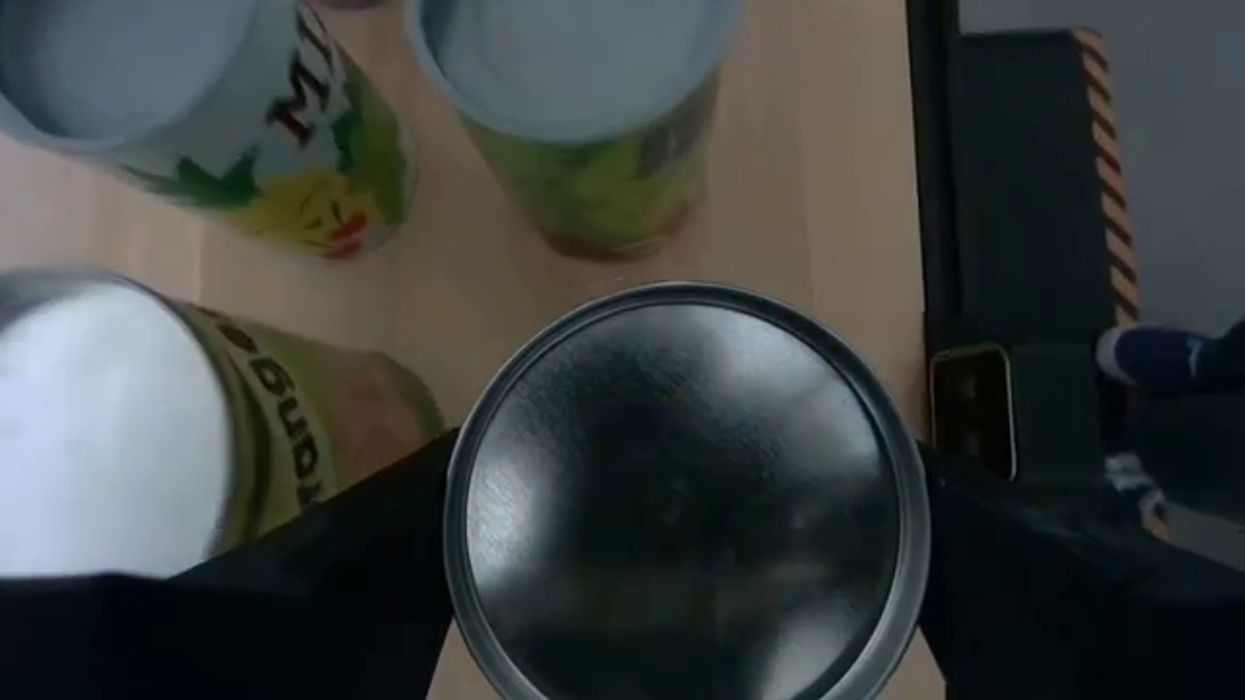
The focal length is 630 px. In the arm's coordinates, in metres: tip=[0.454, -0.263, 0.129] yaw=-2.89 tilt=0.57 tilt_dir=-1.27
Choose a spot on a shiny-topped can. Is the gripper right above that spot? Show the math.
Shiny-topped can: at (685, 485)
Where the gripper would land: (684, 465)
Error right in the image ≈ -0.001 m
Error up in the image ≈ -0.004 m
Image right, in the arm's axes = (cos(yaw), sin(yaw)) = (cos(-2.89), sin(-2.89)) = (-0.969, -0.249)
Image up, in the arm's axes = (-sin(yaw), cos(yaw)) = (0.249, -0.969)
Move = error right · image right + error up · image up = -0.001 · (-0.969, -0.249) + (-0.004) · (0.249, -0.969) = (0.000, 0.004) m
Goal = tip + move = (0.454, -0.263) + (0.000, 0.004) = (0.454, -0.259) m
Length of the move = √(0.000² + 0.004²) = 0.004 m
Lined up (within 0.02 m)? 0.004 < 0.02, so yes
